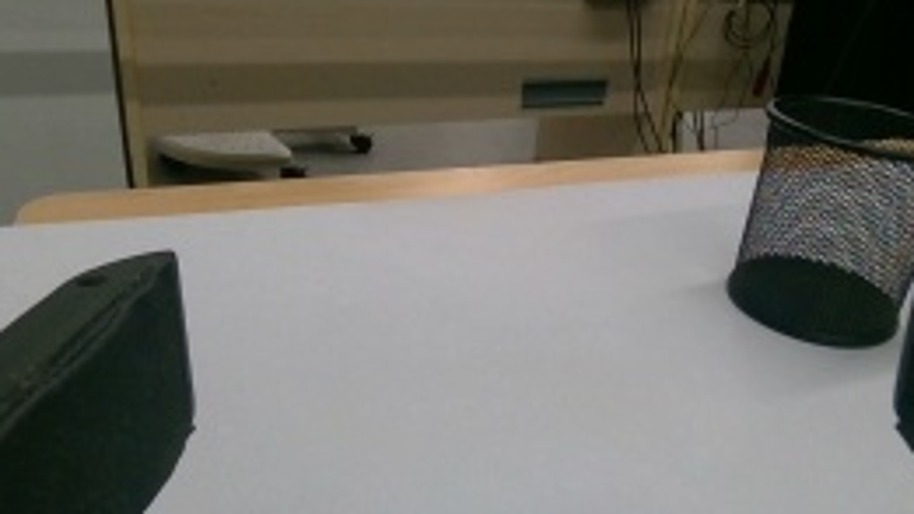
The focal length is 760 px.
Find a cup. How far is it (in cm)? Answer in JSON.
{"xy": [845, 222], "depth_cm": 33.6}
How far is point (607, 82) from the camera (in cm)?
171.4
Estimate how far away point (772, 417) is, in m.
0.303
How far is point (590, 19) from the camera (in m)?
1.620
